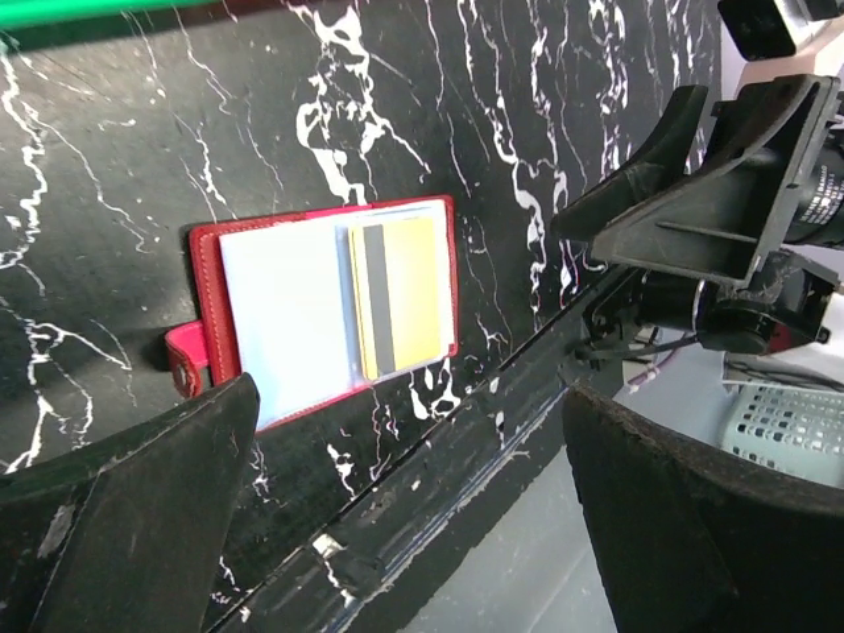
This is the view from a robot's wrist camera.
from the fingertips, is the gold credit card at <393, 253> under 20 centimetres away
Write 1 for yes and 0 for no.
1

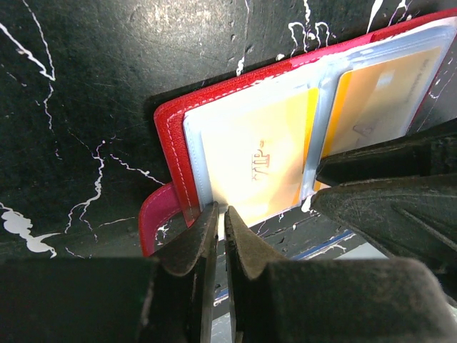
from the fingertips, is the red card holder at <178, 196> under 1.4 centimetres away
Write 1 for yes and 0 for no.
0

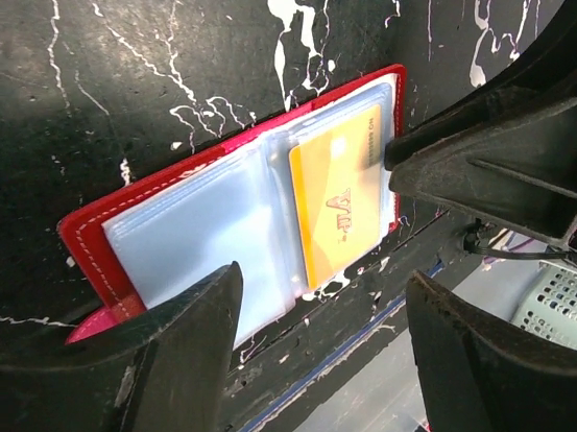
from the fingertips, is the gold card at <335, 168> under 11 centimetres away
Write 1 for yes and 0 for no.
1

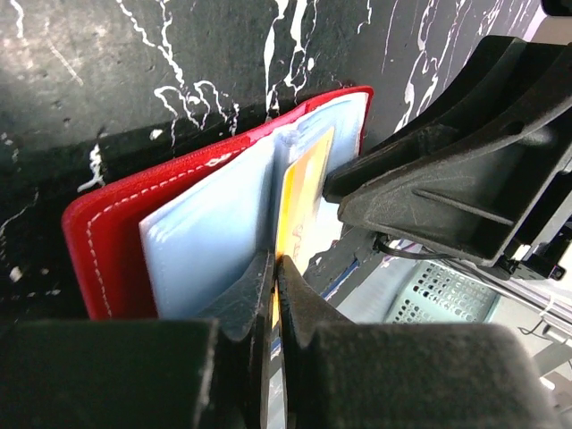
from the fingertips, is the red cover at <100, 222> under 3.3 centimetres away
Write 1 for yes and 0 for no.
0

